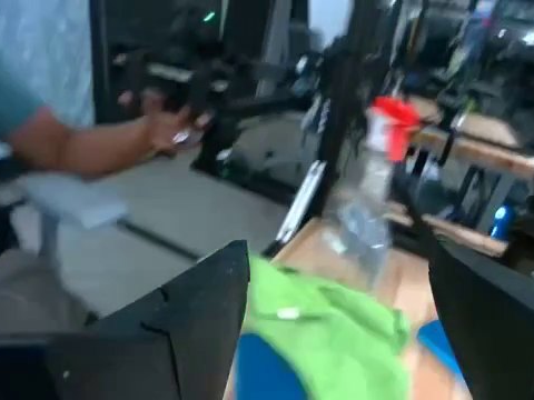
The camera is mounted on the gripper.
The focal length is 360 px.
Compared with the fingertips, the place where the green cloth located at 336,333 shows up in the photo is lower.
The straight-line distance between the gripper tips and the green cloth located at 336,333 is 33.8 centimetres.
